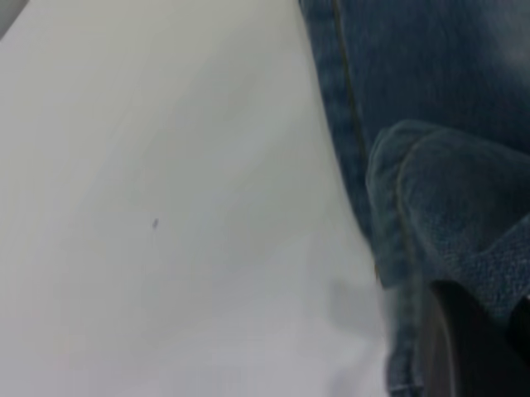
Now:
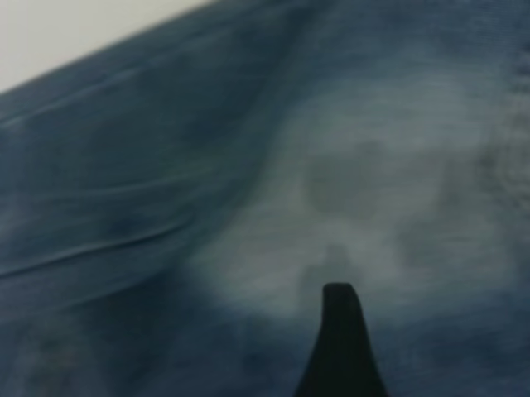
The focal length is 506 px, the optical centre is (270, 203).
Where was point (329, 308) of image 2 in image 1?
on the gripper
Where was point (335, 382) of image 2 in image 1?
on the gripper
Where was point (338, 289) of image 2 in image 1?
on the gripper
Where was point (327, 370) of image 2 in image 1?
on the gripper
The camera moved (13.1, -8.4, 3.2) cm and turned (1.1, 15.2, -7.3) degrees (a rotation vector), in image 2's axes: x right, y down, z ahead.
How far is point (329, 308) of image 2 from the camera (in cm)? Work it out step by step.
Match in image 1: it moves with the camera, so can't triangulate
Estimated depth ≈ 11.1 cm
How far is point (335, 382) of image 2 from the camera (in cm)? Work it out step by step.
Match in image 1: it moves with the camera, so can't triangulate
Estimated depth ≈ 8.4 cm
